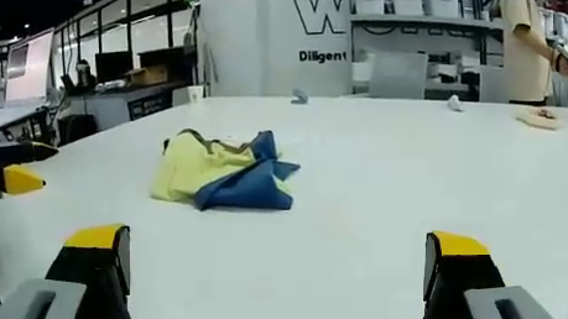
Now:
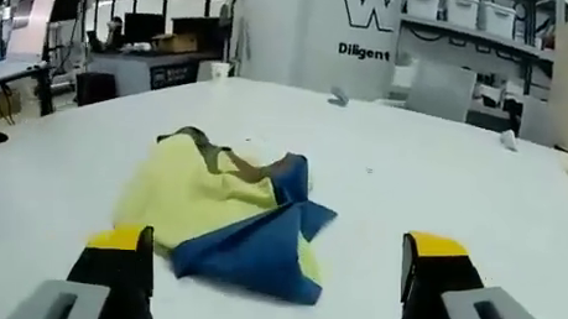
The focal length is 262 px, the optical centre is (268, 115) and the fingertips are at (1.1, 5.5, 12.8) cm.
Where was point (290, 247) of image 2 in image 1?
[268, 178]
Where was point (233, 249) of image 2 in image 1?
[232, 185]
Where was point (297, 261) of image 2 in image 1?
[274, 184]
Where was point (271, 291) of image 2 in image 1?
[258, 204]
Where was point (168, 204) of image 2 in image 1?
[186, 172]
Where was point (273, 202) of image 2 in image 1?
[253, 160]
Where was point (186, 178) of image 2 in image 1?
[194, 157]
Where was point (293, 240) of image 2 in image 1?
[270, 175]
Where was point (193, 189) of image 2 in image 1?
[201, 162]
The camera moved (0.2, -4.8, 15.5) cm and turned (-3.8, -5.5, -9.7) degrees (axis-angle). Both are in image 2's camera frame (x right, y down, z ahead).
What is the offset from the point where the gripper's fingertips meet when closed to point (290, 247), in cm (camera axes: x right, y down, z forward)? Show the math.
Match in image 1: (268, 178)
Lens distortion: too large to triangulate
Estimated depth ≈ 19.2 cm
Right of the camera ≈ 1.8 cm
Down from the camera ≈ 10.8 cm
From the fingertips = (right, down, depth) - fingertips = (1.8, 10.8, 19.2) - (1.1, 5.5, 12.8) = (0.7, 5.3, 6.4) cm
Between the fingers? no
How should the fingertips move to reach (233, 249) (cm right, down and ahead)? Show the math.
Match in image 1: (232, 185)
Lens distortion: too large to triangulate
Estimated depth ≈ 19.8 cm
Right of the camera ≈ -3.0 cm
Down from the camera ≈ 11.3 cm
From the fingertips = (right, down, depth) - fingertips = (-3.0, 11.3, 19.8) - (1.1, 5.5, 12.8) = (-4.1, 5.8, 7.0) cm
Between the fingers? no
